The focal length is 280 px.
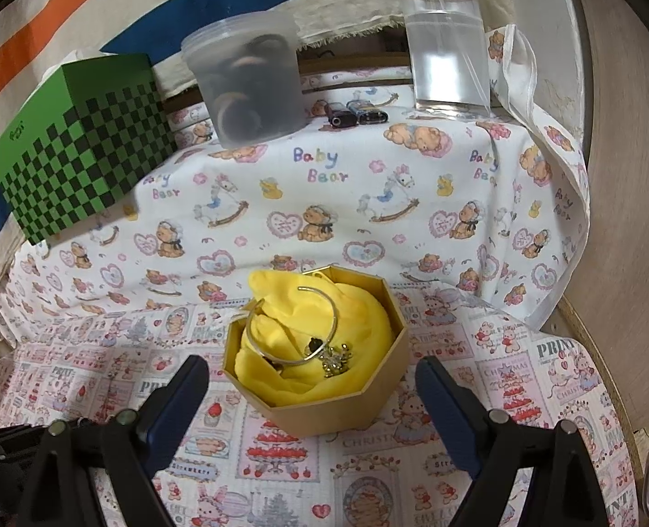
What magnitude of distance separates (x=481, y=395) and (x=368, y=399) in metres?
0.094

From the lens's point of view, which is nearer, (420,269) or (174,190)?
(174,190)

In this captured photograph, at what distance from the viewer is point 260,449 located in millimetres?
149

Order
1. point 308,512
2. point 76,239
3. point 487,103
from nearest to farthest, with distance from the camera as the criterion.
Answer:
point 308,512 → point 487,103 → point 76,239

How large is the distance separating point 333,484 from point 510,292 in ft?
0.895

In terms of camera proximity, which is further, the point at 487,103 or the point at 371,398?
the point at 487,103

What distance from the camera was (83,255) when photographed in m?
0.224

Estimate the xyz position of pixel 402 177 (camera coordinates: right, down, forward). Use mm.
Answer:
(57, -63, 190)

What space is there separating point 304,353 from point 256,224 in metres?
0.110

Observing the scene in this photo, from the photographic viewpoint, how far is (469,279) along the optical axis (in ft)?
0.845

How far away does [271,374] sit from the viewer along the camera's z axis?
0.158 meters

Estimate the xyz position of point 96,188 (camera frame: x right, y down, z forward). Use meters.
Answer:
(-0.179, -0.064, 0.162)

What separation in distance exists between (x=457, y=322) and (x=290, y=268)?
154mm

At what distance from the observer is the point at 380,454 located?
13.6 centimetres

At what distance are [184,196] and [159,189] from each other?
0.93 inches

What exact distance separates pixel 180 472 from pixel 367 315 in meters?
0.176

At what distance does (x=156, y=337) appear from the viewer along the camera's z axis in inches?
9.53

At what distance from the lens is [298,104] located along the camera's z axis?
0.201m

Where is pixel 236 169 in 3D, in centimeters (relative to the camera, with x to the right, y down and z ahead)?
(-6.4, -7.0, 18.9)

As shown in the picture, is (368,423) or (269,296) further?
(269,296)

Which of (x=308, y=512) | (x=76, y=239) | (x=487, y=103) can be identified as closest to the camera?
(x=308, y=512)

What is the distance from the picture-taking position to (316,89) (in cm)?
25.0

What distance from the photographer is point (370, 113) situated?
0.188 metres
